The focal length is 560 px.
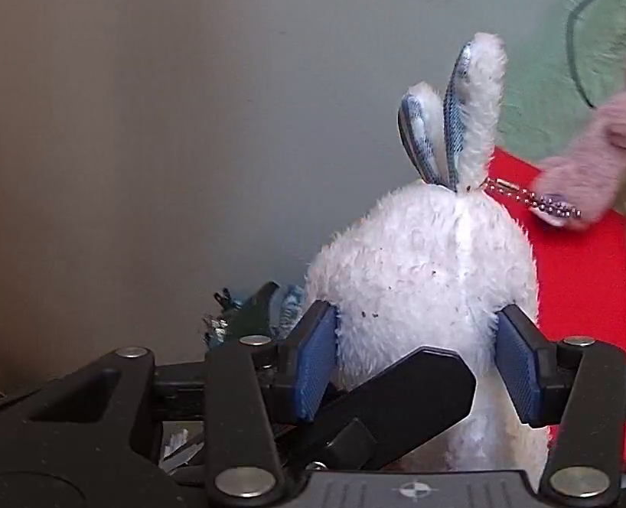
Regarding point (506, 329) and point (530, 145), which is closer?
point (506, 329)

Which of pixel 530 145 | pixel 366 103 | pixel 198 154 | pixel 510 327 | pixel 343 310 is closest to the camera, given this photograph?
pixel 510 327

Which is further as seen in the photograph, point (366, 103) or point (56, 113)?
point (56, 113)

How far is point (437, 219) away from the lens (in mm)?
141

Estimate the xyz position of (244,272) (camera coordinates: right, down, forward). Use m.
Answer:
(-0.144, 0.041, 1.197)

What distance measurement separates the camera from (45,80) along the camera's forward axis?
948 millimetres

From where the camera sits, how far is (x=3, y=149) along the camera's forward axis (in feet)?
3.662

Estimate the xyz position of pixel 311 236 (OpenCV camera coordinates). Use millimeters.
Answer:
(-4, -33, 1069)

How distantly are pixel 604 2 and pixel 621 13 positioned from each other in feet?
0.209

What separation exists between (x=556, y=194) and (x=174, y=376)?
0.892ft

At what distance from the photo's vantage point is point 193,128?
94.5 centimetres

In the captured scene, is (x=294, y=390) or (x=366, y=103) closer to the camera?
(x=294, y=390)

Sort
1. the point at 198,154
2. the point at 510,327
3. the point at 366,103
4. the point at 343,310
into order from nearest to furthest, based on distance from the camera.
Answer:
1. the point at 510,327
2. the point at 343,310
3. the point at 366,103
4. the point at 198,154

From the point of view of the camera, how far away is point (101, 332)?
158.1 cm

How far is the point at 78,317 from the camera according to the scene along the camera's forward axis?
5.107 feet

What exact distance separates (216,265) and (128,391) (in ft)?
3.711

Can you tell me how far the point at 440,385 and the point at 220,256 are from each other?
1083 mm

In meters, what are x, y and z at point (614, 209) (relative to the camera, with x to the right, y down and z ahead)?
(0.217, -0.029, 0.372)

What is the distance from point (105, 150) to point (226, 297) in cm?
41.0

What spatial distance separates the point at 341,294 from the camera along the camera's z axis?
5.55 inches

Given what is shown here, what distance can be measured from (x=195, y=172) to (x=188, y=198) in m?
0.072

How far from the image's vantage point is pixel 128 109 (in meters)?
0.951

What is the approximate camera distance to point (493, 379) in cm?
13.1
